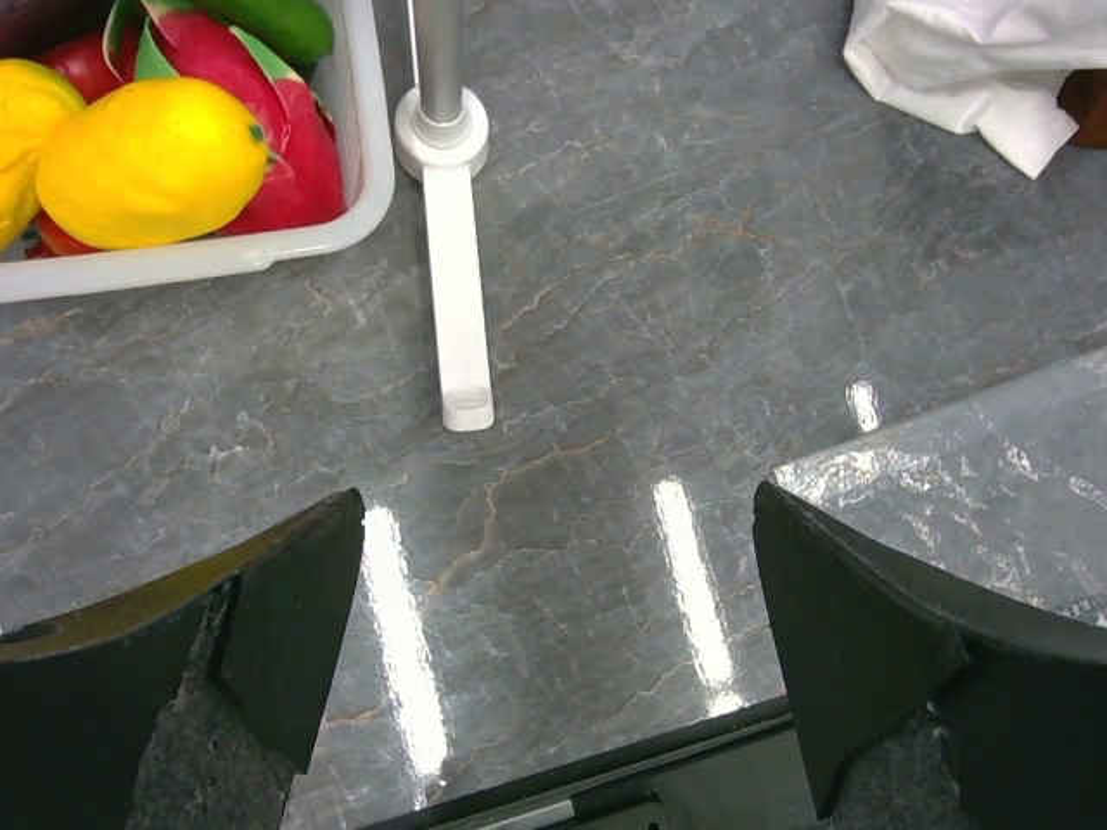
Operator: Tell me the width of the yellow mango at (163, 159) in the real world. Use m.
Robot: 0.093 metres
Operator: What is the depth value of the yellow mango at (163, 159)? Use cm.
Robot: 25.5 centimetres
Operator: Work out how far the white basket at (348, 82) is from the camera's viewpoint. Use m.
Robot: 0.337 metres
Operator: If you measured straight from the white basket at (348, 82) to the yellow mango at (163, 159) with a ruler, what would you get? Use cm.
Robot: 11.7 centimetres
